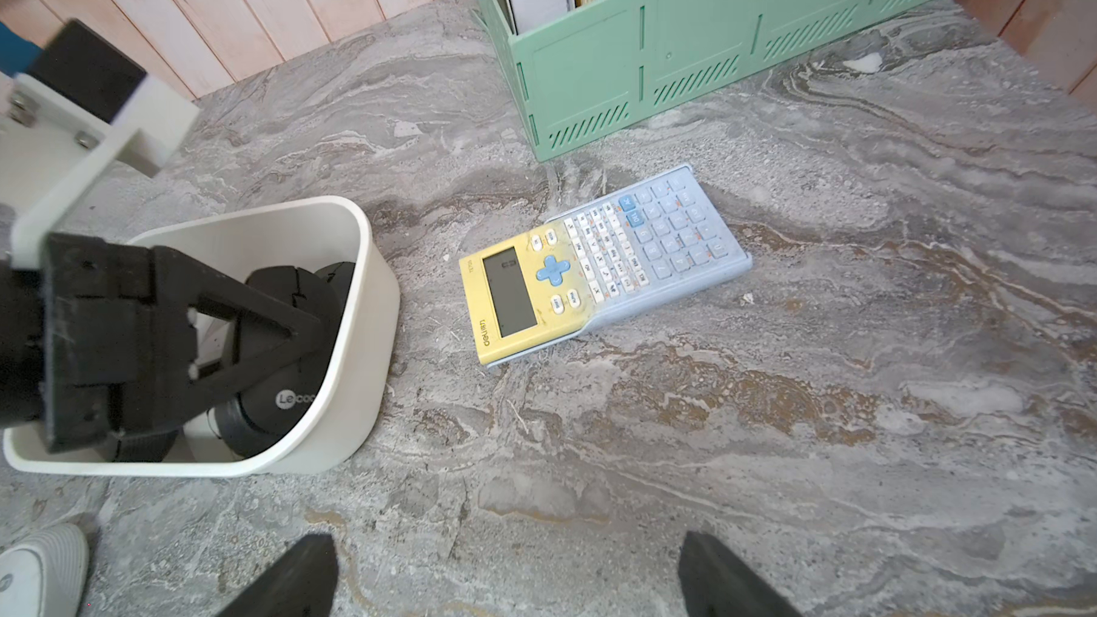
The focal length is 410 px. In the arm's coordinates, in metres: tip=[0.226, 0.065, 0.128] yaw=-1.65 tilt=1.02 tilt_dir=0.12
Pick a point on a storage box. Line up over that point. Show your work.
Storage box: at (365, 341)
Where the gripper would land: (587, 565)
Gap right in the picture ≈ -0.114 m
Gap up in the picture ≈ 0.104 m
Picture right, in the arm's axes = (cos(yaw), sin(yaw)) = (cos(-1.65), sin(-1.65)) = (-0.079, -0.997)
Picture up, in the arm's axes = (-sin(yaw), cos(yaw)) = (0.997, -0.079)
Move = gap right · picture right + gap up · picture up = -0.114 · (-0.079, -0.997) + 0.104 · (0.997, -0.079) = (0.113, 0.105) m
Goal = tip + move = (0.226, 0.065) + (0.113, 0.105) = (0.339, 0.170) m
Distance to move = √(0.113² + 0.105²) = 0.154 m
Lined up before the move (within 0.02 m)? 0.154 ≥ 0.02, so no
